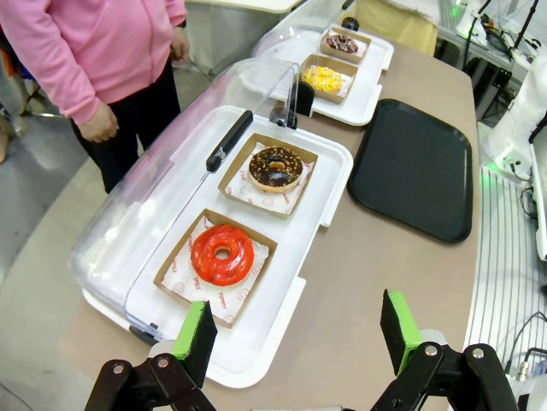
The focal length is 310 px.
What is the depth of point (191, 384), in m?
0.082
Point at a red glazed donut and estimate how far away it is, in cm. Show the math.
Position in the image: (219, 271)
Edges: (191, 255), (253, 255)
Apparent size = 253 - 191 = 62 px
Actual size ≈ 8.8 cm
Depth = focal length * actual size / apparent size = 310 * 8.8 / 62 = 44.0 cm
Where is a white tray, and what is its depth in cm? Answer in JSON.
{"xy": [245, 347], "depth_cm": 39.7}
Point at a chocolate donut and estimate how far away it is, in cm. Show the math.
Position in the image: (276, 166)
Edges: (249, 169), (302, 169)
Apparent size = 302 - 249 = 53 px
Actual size ≈ 9.2 cm
Depth = focal length * actual size / apparent size = 310 * 9.2 / 53 = 53.8 cm
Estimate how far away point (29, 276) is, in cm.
127.7
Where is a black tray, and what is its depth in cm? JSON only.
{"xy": [413, 171], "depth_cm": 59.3}
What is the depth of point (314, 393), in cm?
37.6
